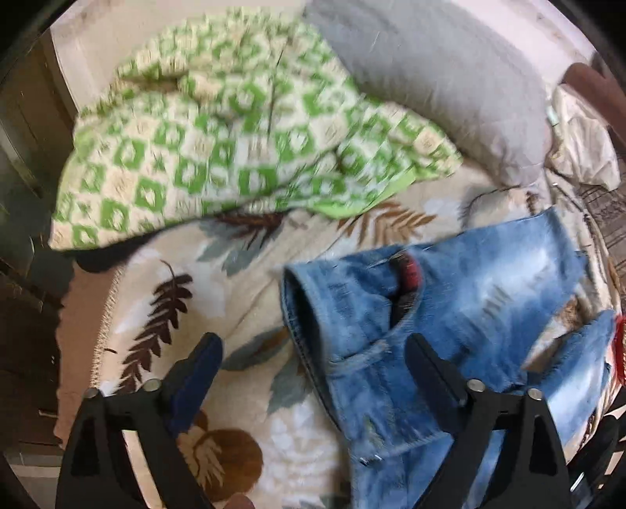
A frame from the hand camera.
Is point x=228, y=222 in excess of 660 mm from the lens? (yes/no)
No.

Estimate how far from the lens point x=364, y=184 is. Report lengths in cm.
Approximately 30.4 cm.

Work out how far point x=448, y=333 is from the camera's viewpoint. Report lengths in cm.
Approximately 21.4 cm.

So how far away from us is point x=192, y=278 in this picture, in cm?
Approximately 25.4 cm.

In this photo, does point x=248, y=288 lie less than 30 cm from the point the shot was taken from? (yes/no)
Yes.

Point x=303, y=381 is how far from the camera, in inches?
Approximately 8.1 in.

